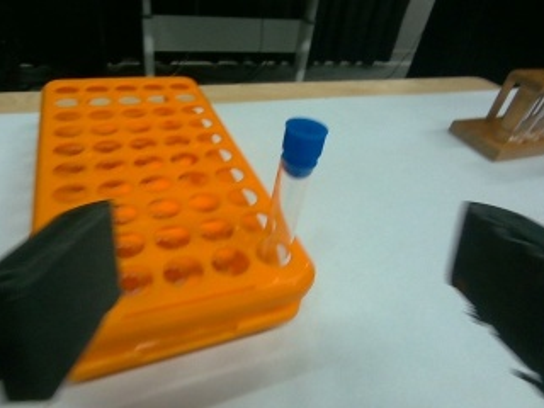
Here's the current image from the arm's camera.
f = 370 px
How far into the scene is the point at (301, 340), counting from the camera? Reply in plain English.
The camera sees the point at (301, 340) at a depth of 7.9 in.
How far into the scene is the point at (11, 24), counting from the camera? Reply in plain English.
The camera sees the point at (11, 24) at a depth of 61.6 in.
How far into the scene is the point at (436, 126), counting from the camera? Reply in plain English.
The camera sees the point at (436, 126) at a depth of 17.9 in.
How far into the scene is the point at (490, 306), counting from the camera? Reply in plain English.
The camera sees the point at (490, 306) at a depth of 3.0 in.
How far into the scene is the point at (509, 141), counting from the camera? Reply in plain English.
The camera sees the point at (509, 141) at a depth of 16.2 in.
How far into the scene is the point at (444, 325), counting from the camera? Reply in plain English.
The camera sees the point at (444, 325) at a depth of 8.9 in.
